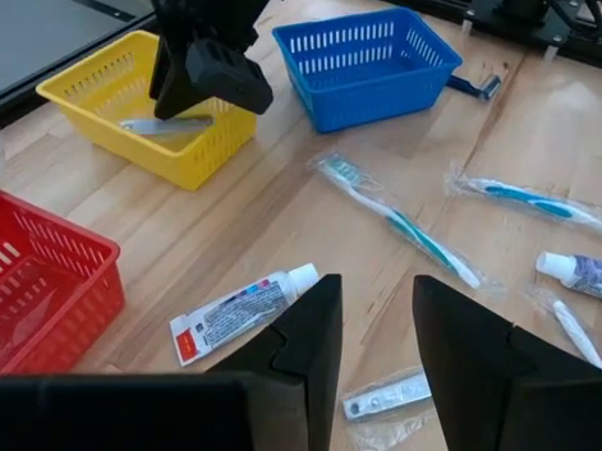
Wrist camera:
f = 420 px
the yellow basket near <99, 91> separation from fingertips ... 37.3 centimeters
